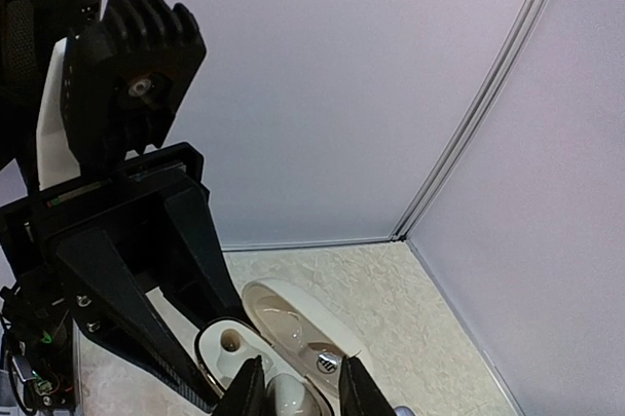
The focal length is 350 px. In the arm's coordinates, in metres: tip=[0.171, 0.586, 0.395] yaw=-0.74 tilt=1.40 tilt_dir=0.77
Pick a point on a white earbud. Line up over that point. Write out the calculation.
White earbud: pixel (292, 409)
Spot straight below the gripper: (298, 377)
Error right in the image ≈ -0.001 m
Error up in the image ≈ -0.011 m
Image right, in the arm's axes = (cos(yaw), sin(yaw)) = (cos(-0.74), sin(-0.74)) = (0.738, -0.674)
Image up, in the arm's axes = (-sin(yaw), cos(yaw)) = (0.674, 0.738)
Move = error right × image right + error up × image up = -0.001 × (0.738, -0.674) + (-0.011) × (0.674, 0.738) = (-0.008, -0.007) m
Goal = tip + move = (0.171, 0.586) + (-0.008, -0.007) = (0.163, 0.579) m
Length of the move = √((-0.008)² + (-0.007)²) = 0.011 m
Lined up before the move (within 0.02 m)? 0.011 < 0.02, so yes
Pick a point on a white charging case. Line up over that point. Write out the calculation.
White charging case: pixel (301, 342)
Spot straight below the gripper: (298, 377)
Error right in the image ≈ 0.000 m
Error up in the image ≈ 0.011 m
Image right, in the arm's axes = (cos(yaw), sin(yaw)) = (cos(-0.74), sin(-0.74)) = (0.738, -0.674)
Image up, in the arm's axes = (-sin(yaw), cos(yaw)) = (0.674, 0.738)
Move = error right × image right + error up × image up = 0.000 × (0.738, -0.674) + 0.011 × (0.674, 0.738) = (0.007, 0.008) m
Goal = tip + move = (0.171, 0.586) + (0.007, 0.008) = (0.178, 0.594) m
Length of the move = √(0.007² + 0.008²) = 0.011 m
Lined up before the move (within 0.02 m)? 0.011 < 0.02, so yes
